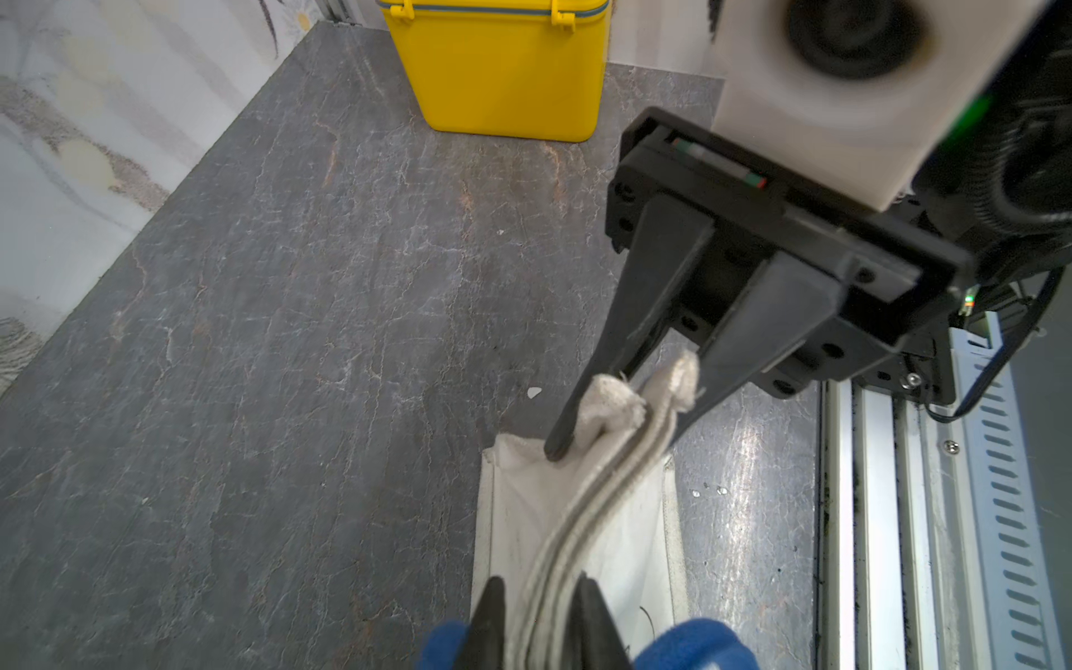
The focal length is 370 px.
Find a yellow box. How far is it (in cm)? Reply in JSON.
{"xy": [504, 66], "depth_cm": 33.9}
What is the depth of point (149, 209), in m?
0.40
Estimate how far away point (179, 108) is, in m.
0.42
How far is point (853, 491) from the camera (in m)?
0.27
